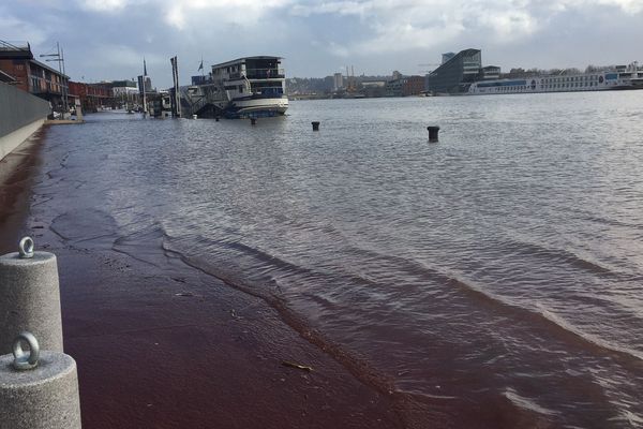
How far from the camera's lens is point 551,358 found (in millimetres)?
6336

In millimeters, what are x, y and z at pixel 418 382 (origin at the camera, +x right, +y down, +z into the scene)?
(914, 1580, 5844)

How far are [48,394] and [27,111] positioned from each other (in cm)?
4172

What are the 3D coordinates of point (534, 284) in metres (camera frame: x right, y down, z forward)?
(3.04, 1.00, 8.87)

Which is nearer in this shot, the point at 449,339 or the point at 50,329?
the point at 50,329

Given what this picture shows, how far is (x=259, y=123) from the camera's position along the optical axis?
78562 mm

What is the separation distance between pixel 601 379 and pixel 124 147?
138ft

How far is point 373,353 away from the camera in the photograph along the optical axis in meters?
6.57

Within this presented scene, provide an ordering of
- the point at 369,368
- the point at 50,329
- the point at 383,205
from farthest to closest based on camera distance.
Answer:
the point at 383,205 → the point at 369,368 → the point at 50,329

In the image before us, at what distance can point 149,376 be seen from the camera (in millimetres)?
5777

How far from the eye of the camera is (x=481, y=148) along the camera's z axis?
32594mm

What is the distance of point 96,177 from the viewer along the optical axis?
24.8 m

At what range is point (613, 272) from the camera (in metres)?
9.27

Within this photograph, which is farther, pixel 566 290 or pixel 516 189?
pixel 516 189

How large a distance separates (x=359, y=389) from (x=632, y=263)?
6119 mm

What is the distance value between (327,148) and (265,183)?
16.0 meters

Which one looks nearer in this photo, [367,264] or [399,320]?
[399,320]

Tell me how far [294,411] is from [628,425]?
2.73 meters

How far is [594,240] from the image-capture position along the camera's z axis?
11.4 m

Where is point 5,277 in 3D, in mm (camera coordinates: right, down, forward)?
(-2189, 435, 4301)

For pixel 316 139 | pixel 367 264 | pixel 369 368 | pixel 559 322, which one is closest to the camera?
pixel 369 368

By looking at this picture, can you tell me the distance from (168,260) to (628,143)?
2809 centimetres

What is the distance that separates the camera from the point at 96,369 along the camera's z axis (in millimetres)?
5957
